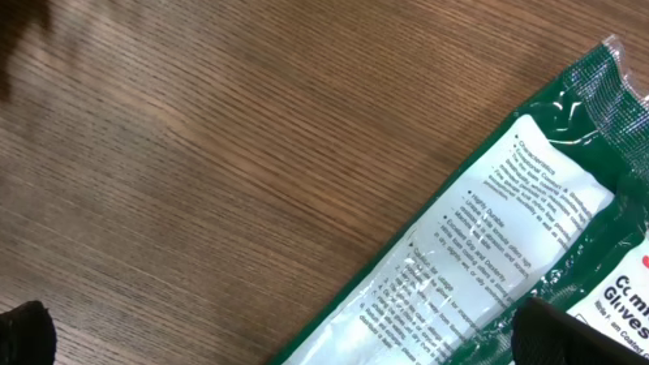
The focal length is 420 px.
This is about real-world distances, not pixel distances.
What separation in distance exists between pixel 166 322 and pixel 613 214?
0.200m

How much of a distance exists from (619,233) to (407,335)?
0.101 m

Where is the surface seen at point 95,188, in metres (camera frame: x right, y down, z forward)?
(-0.103, 0.003, 0.182)

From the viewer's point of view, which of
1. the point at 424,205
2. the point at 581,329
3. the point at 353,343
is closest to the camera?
the point at 581,329

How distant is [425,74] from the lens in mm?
199

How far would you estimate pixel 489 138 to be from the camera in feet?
0.625

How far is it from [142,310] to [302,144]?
10.3 cm

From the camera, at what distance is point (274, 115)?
0.191m

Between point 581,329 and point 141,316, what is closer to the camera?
point 581,329

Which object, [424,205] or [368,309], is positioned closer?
[368,309]

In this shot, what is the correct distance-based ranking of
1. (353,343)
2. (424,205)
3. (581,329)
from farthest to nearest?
1. (424,205)
2. (353,343)
3. (581,329)

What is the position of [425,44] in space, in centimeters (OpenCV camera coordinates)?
(4.6, -6.4, 19.9)

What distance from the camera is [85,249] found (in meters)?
0.181

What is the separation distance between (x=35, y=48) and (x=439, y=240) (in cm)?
19.8

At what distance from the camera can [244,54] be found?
19.0 centimetres

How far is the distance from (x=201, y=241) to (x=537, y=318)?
5.48 inches

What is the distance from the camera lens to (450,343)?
18.2cm

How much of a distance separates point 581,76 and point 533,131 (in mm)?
34

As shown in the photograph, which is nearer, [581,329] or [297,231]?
[581,329]

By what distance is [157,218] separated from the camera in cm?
18.4

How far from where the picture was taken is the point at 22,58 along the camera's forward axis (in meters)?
0.180

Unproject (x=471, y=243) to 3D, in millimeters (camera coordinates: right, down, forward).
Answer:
(61, 25, 182)

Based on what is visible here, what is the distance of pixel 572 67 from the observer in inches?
7.72
